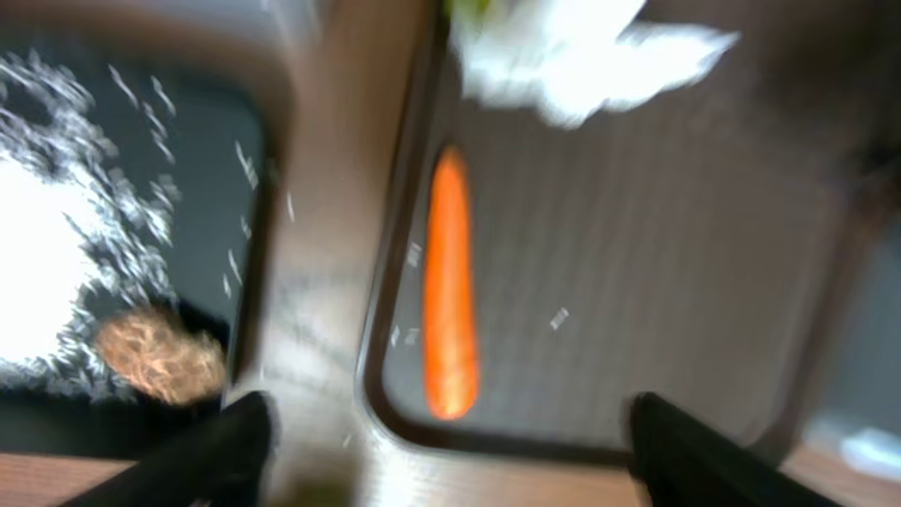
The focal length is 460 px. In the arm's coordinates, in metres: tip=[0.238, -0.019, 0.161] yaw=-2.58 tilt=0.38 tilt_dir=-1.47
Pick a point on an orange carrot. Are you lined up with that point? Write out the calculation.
Orange carrot: pixel (448, 303)
Where the gripper would land: (400, 278)
Gap right in the image ≈ 0.024 m
Gap up in the image ≈ -0.010 m
Image right, in the arm's axes = (cos(yaw), sin(yaw)) = (cos(-2.58), sin(-2.58)) = (-0.846, -0.533)
Image up, in the arm's axes = (-sin(yaw), cos(yaw)) = (0.533, -0.846)
Move = gap right · image right + gap up · image up = 0.024 · (-0.846, -0.533) + (-0.010) · (0.533, -0.846) = (-0.026, -0.004) m
New position = tip + move = (0.238, -0.019) + (-0.026, -0.004) = (0.212, -0.023) m
Length of the move = √((-0.026)² + (-0.004)²) = 0.026 m
Lined up (within 0.02 m)? 0.026 ≥ 0.02, so no
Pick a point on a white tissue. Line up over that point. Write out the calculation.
White tissue: pixel (558, 55)
Where the gripper would land: (400, 278)
Gap right in the image ≈ 0.078 m
Gap up in the image ≈ 0.118 m
Image right, in the arm's axes = (cos(yaw), sin(yaw)) = (cos(-2.58), sin(-2.58)) = (-0.846, -0.533)
Image up, in the arm's axes = (-sin(yaw), cos(yaw)) = (0.533, -0.846)
Move = gap right · image right + gap up · image up = 0.078 · (-0.846, -0.533) + 0.118 · (0.533, -0.846) = (-0.003, -0.141) m
New position = tip + move = (0.238, -0.019) + (-0.003, -0.141) = (0.235, -0.160) m
Length of the move = √((-0.003)² + (-0.141)²) = 0.141 m
Lined up to begin with (within 0.02 m)? 0.141 ≥ 0.02, so no
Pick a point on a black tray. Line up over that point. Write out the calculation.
Black tray: pixel (665, 218)
Where the gripper would land: (400, 278)
Gap right in the image ≈ 0.165 m
Gap up in the image ≈ 0.035 m
Image right, in the arm's axes = (cos(yaw), sin(yaw)) = (cos(-2.58), sin(-2.58)) = (-0.846, -0.533)
Image up, in the arm's axes = (-sin(yaw), cos(yaw)) = (0.533, -0.846)
Move = gap right · image right + gap up · image up = 0.165 · (-0.846, -0.533) + 0.035 · (0.533, -0.846) = (-0.121, -0.118) m
New position = tip + move = (0.238, -0.019) + (-0.121, -0.118) = (0.117, -0.137) m
Length of the move = √((-0.121)² + (-0.118)²) = 0.169 m
Lined up to begin with (within 0.02 m)? 0.169 ≥ 0.02, so no
